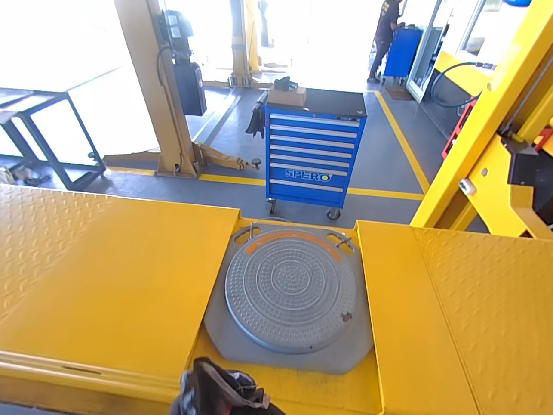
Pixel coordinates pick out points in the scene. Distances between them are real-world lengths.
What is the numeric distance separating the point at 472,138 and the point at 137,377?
1.47 metres

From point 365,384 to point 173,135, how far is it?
107.30 inches

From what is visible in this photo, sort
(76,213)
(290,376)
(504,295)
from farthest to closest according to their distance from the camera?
1. (76,213)
2. (504,295)
3. (290,376)

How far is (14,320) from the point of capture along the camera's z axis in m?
0.57

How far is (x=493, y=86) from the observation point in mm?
1003

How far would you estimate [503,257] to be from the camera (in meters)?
0.71

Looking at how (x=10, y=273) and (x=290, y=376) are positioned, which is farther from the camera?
(x=10, y=273)

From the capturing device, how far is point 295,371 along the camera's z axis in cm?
54.5

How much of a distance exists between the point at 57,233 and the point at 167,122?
2074mm

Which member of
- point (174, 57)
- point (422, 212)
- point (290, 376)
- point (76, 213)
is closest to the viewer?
point (290, 376)

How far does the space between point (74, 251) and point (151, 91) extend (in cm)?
217.2

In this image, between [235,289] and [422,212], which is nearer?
[235,289]

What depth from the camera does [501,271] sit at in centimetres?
67.9

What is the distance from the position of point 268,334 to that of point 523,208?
1.08 meters

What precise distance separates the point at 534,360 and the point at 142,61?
291.0 centimetres

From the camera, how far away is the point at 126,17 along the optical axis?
199.0 centimetres

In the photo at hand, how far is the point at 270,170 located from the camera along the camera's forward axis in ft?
6.81

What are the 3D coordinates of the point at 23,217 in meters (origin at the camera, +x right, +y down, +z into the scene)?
(-0.822, 0.031, 0.810)

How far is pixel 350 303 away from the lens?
608mm

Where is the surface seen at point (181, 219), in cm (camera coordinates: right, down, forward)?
(-30.8, 4.0, 80.7)

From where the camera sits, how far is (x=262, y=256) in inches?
27.68

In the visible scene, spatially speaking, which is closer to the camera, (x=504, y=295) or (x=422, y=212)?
(x=504, y=295)

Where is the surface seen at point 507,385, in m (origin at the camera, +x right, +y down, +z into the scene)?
(0.458, 0.353, 0.496)
